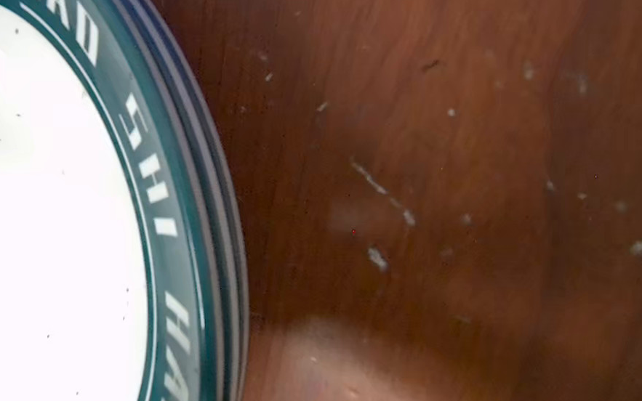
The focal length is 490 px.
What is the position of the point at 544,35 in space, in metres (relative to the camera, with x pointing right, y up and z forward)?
(0.041, 0.031, 0.112)

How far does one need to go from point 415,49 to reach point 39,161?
102 mm

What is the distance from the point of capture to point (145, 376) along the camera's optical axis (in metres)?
0.126

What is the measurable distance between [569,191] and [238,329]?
0.071 meters

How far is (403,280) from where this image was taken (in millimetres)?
128

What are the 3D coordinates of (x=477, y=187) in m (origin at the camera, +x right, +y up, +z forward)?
(0.031, 0.003, 0.120)

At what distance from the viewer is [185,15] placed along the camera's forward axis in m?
0.126

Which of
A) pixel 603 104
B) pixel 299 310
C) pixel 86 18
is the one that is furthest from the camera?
pixel 299 310

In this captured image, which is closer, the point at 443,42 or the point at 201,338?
the point at 201,338

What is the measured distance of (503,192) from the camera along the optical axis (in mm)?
119

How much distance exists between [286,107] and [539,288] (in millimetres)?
64

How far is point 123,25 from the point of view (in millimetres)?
83

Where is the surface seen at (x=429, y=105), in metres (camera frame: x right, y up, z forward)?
(0.022, 0.020, 0.118)

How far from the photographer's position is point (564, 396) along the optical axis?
0.413ft

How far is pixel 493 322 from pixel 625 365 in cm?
2.2

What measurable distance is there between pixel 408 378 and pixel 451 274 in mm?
27

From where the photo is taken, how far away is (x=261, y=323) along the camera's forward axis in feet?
0.457

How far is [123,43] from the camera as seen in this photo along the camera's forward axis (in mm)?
83

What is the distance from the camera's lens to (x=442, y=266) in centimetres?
12.5

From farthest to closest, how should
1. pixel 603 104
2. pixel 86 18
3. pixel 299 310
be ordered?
pixel 299 310, pixel 603 104, pixel 86 18

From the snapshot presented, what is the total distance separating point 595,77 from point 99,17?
0.311 feet

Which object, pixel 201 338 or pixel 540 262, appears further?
pixel 540 262
